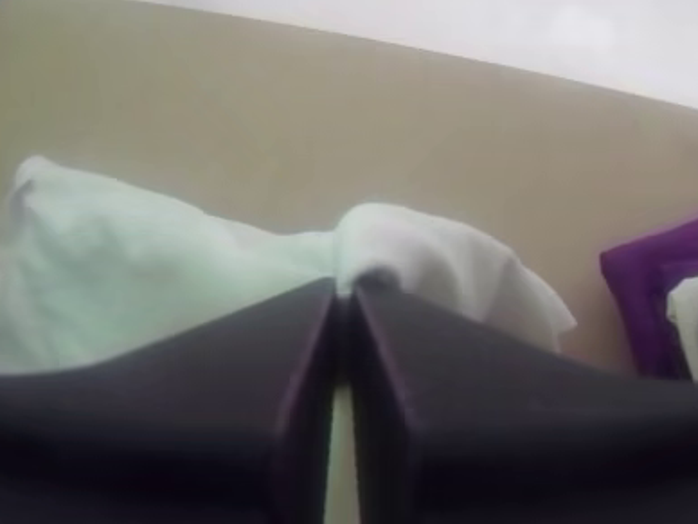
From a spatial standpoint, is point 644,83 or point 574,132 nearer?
point 574,132

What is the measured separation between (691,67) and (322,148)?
372 millimetres

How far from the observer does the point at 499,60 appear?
641 mm

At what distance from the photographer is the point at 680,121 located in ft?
1.391

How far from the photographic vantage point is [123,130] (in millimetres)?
557

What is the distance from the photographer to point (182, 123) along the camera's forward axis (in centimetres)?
54.2

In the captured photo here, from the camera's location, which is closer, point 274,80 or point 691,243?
point 691,243

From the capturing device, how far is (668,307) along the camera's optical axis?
32.6 cm

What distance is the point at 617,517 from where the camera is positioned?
4.1cm

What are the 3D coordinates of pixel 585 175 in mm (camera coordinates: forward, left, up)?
(429, -174, 58)

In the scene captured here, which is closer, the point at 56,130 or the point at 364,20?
the point at 56,130

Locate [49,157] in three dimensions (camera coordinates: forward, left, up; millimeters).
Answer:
(567, 303, 94)

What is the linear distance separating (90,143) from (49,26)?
24.1 centimetres

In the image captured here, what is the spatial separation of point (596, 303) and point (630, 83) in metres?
0.308

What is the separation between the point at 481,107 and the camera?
475 mm

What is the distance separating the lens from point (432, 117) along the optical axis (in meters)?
0.482

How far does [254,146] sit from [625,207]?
30.2 cm

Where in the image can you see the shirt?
(150, 265)
